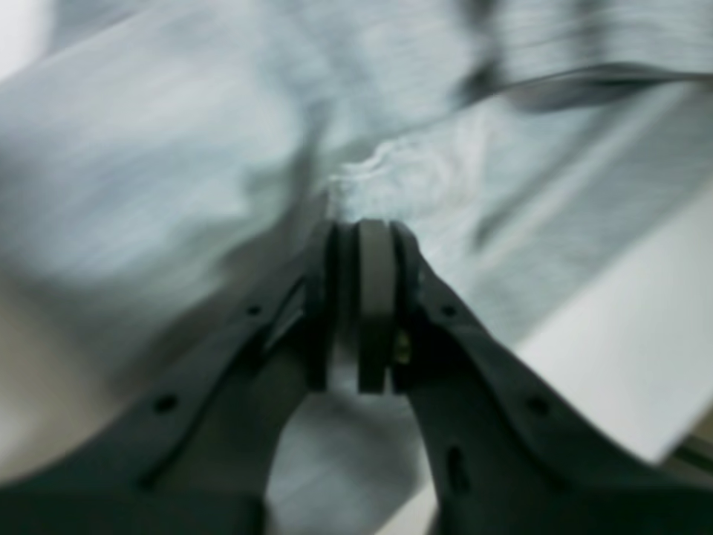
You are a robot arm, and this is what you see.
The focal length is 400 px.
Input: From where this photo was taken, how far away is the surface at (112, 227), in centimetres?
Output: approximately 13.0 cm
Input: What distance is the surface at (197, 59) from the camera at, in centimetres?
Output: approximately 13.8 cm
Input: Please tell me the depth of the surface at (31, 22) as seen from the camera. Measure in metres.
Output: approximately 0.138 m
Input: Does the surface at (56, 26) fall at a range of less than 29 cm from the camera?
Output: yes
